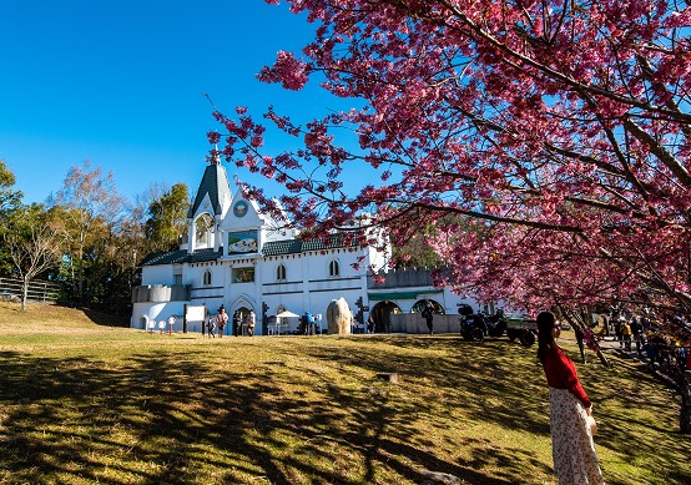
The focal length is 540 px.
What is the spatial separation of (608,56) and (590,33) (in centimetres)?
28

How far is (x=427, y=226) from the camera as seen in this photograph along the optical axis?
20.7ft

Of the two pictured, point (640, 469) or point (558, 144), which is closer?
point (558, 144)

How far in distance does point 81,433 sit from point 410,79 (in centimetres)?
492

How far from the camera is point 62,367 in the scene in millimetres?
8365

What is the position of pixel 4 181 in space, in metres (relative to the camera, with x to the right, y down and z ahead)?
(-25.92, -4.75, 39.43)

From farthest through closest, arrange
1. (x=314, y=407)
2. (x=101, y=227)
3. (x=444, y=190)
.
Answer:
(x=101, y=227) > (x=314, y=407) > (x=444, y=190)

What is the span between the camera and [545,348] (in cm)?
612

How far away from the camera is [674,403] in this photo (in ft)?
49.1

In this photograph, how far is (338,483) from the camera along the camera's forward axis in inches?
225

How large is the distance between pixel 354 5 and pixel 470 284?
11.2 metres

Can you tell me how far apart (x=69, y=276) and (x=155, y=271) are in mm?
6672

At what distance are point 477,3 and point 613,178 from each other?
4488 millimetres

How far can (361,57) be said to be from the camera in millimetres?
5855

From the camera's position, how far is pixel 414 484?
613 centimetres

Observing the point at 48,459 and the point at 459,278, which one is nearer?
the point at 48,459

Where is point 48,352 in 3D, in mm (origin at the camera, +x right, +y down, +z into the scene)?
(-5667, 2023, 10349)

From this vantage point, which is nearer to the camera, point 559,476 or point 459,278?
point 559,476

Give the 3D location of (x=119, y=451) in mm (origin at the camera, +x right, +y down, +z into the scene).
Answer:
(-2146, 1933, 5295)

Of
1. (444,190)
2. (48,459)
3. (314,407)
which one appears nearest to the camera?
(48,459)

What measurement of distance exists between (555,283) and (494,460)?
530 cm

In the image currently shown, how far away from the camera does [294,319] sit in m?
34.3

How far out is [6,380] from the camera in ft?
23.2
